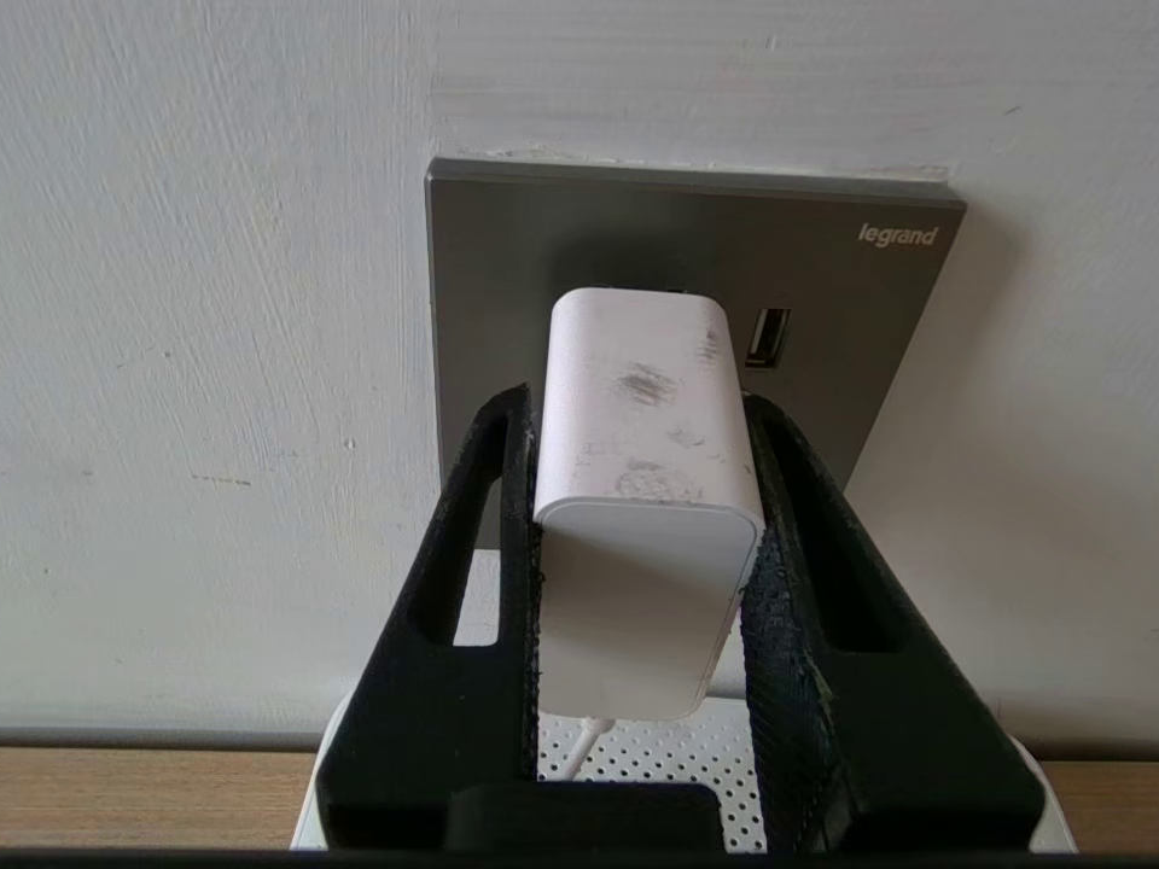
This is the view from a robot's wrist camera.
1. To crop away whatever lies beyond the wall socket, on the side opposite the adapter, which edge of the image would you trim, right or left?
right
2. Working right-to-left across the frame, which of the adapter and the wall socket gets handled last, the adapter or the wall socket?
the adapter
